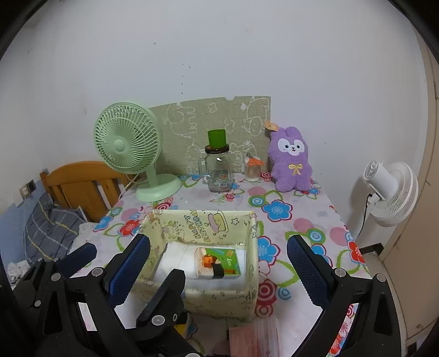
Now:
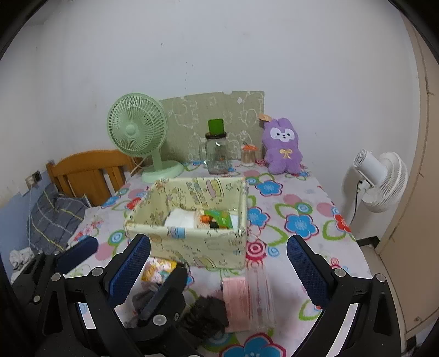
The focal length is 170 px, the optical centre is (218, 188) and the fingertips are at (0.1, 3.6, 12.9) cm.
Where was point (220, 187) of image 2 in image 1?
[224, 222]
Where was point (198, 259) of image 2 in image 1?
[201, 311]
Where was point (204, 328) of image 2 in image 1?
out of view
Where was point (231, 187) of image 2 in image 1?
[237, 222]
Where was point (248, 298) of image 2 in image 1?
[257, 351]
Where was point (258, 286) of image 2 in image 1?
[267, 337]
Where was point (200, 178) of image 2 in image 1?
[201, 211]
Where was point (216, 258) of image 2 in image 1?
[222, 310]
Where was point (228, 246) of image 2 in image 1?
[236, 304]
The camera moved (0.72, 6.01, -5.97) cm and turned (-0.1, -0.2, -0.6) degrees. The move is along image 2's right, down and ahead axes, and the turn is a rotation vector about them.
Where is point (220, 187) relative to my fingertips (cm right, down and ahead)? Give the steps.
In image 1: (224, 222)
Lens distortion: small
With the camera's turn undone = (224, 222) rotated by (0.1, 0.2, 0.6) degrees = (224, 222)
Disparity in y = 222 - 187 = 35 px
Pixels from centre = 222 - 188 = 34 px
Depth = (focal length × move down - pixels from centre × move ahead) / disparity = (170 × 6.01 - 34 × (-5.97)) / 35 = (1021.7 - (-202.98)) / 35 = 1224.68 / 35 = 35.0 cm
Right of the camera = (x - centre x) × depth / focal length = (220 - 218) × 35.0 / 170 = 0.4 cm
Down from the camera = (y - centre y) × depth / focal length = (187 - 188) × 35.0 / 170 = -0.2 cm
Offset = (right, down, depth) - fingertips = (0.4, -0.2, 35.0) - (0.1, 3.6, 12.9) = (0.3, -3.8, 22.1) cm
Between the fingers? no
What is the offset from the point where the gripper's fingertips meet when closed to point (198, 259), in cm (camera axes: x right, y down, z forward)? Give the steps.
In image 1: (201, 311)
Lens distortion: too large to triangulate
Estimated depth ≈ 25.6 cm
Right of the camera ≈ -3.2 cm
Down from the camera ≈ 11.6 cm
Offset = (right, down, depth) - fingertips = (-3.2, 11.6, 25.6) - (0.1, 3.6, 12.9) = (-3.3, 8.0, 12.7) cm
Between the fingers? no
